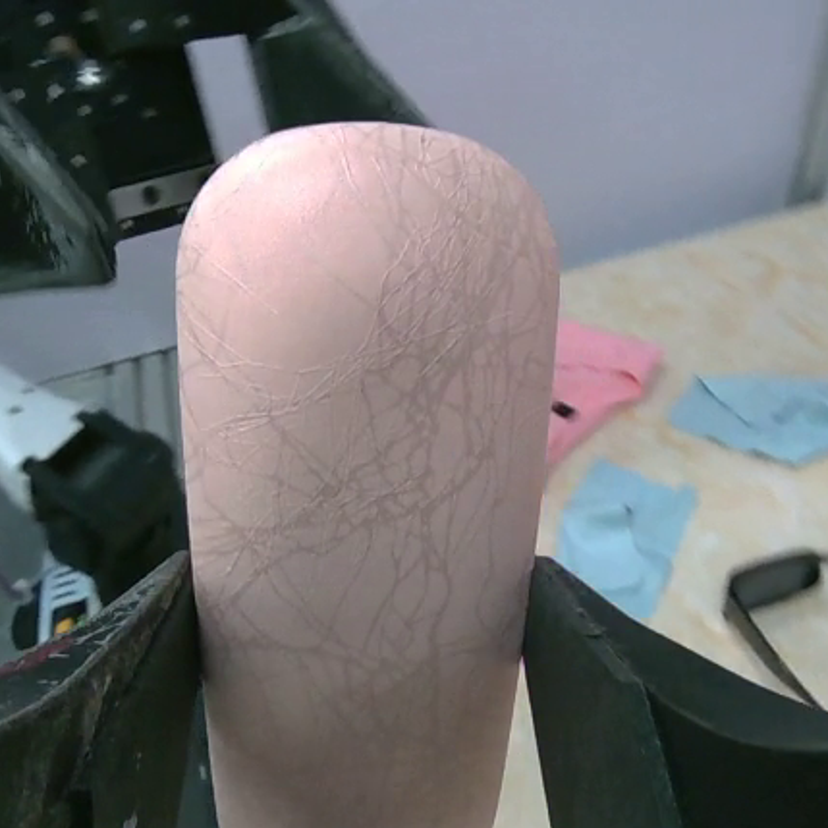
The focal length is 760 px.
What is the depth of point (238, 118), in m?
0.658
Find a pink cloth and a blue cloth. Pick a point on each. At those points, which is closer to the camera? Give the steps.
Pink cloth: pixel (607, 371), depth ≈ 64.6 cm
Blue cloth: pixel (622, 522), depth ≈ 54.0 cm
Compare the depths: 54.0 < 64.6
Closer: blue cloth
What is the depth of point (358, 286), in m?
0.103
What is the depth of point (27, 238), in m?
0.159
